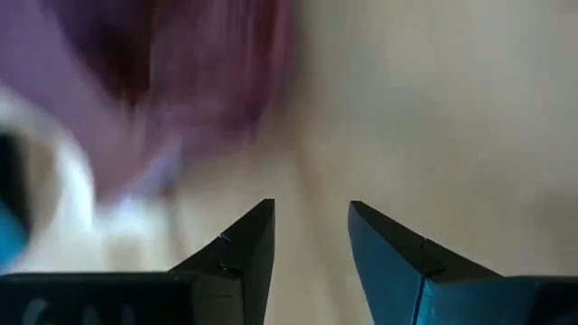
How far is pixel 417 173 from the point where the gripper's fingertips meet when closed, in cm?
6.1

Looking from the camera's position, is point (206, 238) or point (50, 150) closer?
point (206, 238)

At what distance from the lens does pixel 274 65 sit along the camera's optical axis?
0.176 m

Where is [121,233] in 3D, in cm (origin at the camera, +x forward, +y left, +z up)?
(24.2, 14.2, -5.7)

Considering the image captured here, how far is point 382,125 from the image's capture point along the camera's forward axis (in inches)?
5.83

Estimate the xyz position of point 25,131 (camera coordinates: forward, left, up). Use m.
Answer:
(0.305, 0.280, 0.036)

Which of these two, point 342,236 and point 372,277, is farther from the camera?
point 342,236

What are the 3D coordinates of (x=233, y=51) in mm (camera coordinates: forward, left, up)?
(189, 38, 73)

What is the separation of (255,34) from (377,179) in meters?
0.115

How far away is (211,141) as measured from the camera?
0.648 ft

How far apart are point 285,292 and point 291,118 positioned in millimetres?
104

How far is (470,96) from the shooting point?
0.130 m

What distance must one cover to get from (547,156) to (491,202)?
2.8 cm

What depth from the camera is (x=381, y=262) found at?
78 mm

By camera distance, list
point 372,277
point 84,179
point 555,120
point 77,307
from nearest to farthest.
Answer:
point 77,307
point 372,277
point 555,120
point 84,179

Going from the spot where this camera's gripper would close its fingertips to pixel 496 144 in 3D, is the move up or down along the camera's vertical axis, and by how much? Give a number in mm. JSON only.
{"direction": "up", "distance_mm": 28}

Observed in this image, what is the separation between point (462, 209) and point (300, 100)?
0.100 meters

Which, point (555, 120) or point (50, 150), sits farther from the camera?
point (50, 150)

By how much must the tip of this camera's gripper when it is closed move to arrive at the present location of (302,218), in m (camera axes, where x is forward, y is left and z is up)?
(0.059, 0.004, -0.012)

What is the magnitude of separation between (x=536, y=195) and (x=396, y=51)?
88 millimetres

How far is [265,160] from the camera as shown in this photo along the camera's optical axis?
179mm

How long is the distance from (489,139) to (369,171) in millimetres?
54

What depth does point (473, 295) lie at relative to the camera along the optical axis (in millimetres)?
46

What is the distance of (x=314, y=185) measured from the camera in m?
0.165

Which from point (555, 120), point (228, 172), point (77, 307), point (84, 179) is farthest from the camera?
point (84, 179)

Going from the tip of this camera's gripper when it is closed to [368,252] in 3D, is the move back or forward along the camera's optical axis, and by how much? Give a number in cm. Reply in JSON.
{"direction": "back", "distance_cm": 2.3}

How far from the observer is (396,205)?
0.145 meters
